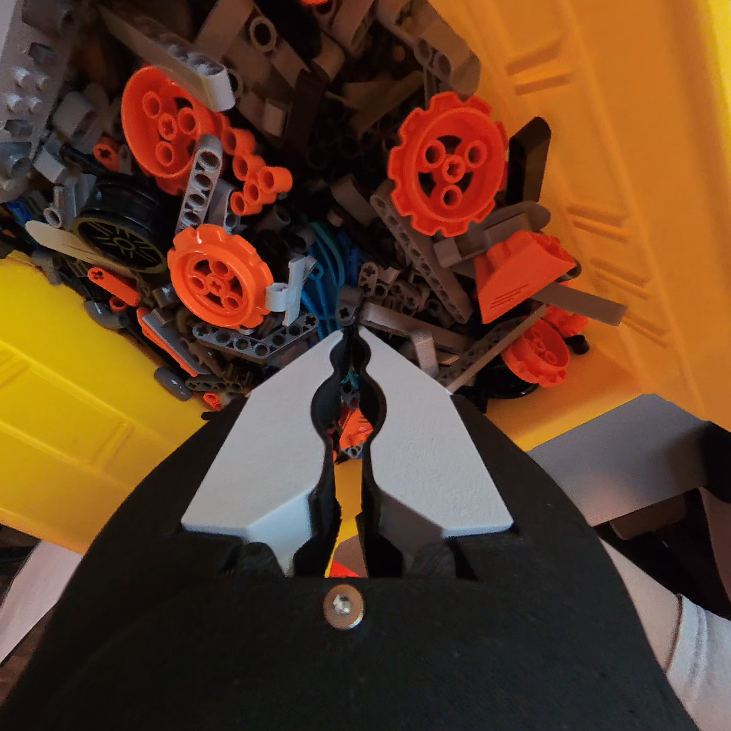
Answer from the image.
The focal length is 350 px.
(1) Please give distance of the yellow bin at column 614, row 171 from the orange toothed wheel at column 219, row 275. Reply in plain English.
Solution: A straight line from the yellow bin at column 614, row 171 to the orange toothed wheel at column 219, row 275 would be 118 millimeters long.
(2) Please give distance of the small dark grey connector at column 344, row 312 from the black tyre at column 126, row 230. Reply in plain English.
Solution: A straight line from the small dark grey connector at column 344, row 312 to the black tyre at column 126, row 230 would be 82 millimeters long.
(3) Please give distance of the spot at column 461, row 43 from the spot at column 560, row 456. Reply in plain English.
Solution: A straight line from the spot at column 461, row 43 to the spot at column 560, row 456 would be 262 millimeters long.
